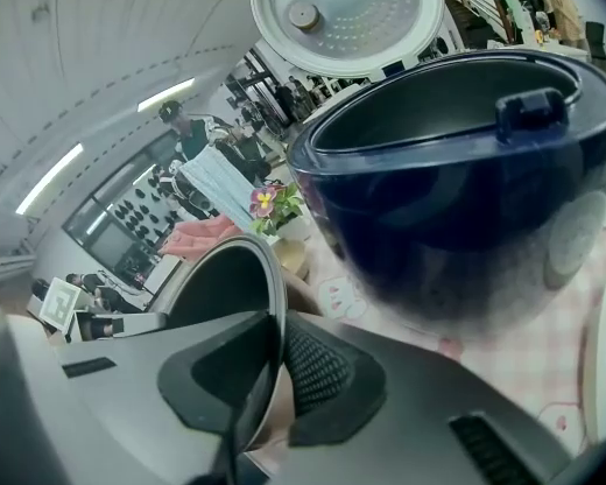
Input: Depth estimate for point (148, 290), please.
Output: approx. 302 cm
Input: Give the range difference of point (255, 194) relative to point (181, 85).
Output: approx. -157 cm
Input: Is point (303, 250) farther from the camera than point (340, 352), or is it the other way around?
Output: point (303, 250)
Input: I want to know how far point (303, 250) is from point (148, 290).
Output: approx. 448 cm
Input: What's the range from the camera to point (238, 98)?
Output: approx. 308 cm
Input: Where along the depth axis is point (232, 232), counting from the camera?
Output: approx. 135 cm
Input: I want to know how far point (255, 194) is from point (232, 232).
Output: approx. 113 cm
